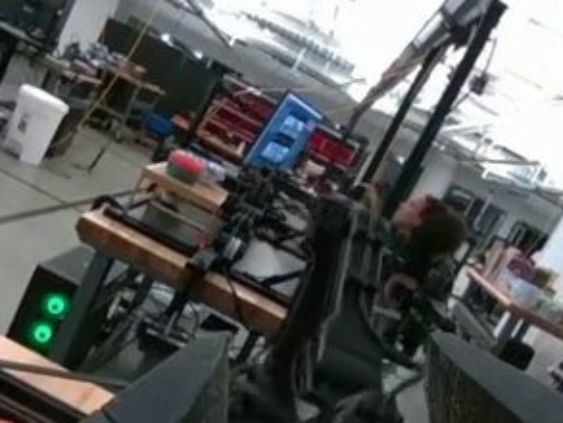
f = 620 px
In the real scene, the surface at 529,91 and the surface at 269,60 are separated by 2.04 m, point to point.
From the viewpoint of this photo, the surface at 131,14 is 5.32 m away.
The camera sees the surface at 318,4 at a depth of 4.99 m.
